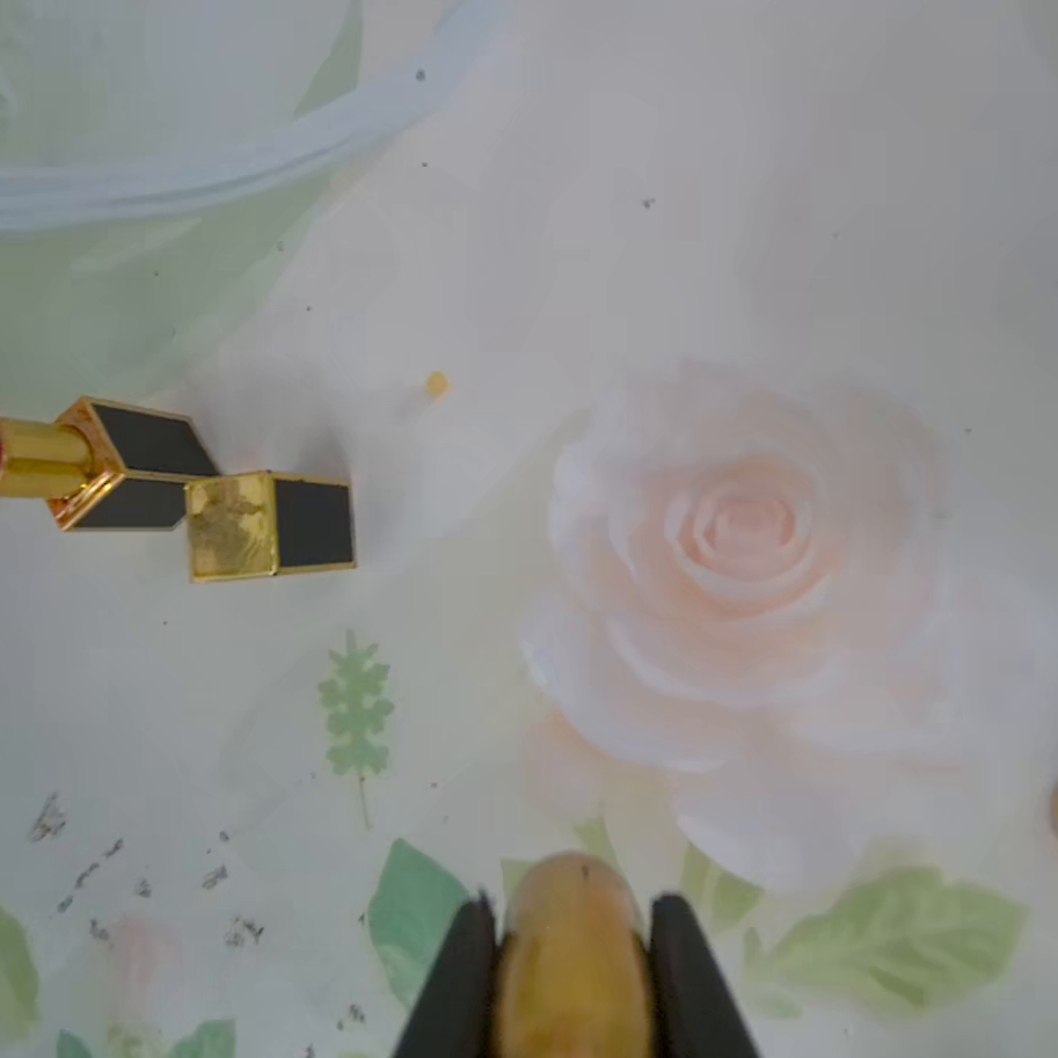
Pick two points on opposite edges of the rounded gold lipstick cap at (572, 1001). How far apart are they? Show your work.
True size ≈ 1.6 cm
Opposite edges: (494, 1001), (655, 1001)
Apparent size = 655 − 494 = 161 px
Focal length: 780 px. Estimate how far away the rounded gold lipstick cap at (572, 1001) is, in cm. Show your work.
Depth = focal length × true size / apparent size = 780 × 1.6 / 161 = 7.8 cm
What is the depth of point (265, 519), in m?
0.177
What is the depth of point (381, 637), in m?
0.210
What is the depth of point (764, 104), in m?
0.192
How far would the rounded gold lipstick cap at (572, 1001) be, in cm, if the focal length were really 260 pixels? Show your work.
Depth = focal length × true size / apparent size = 260 × 1.6 / 161 = 2.6 cm
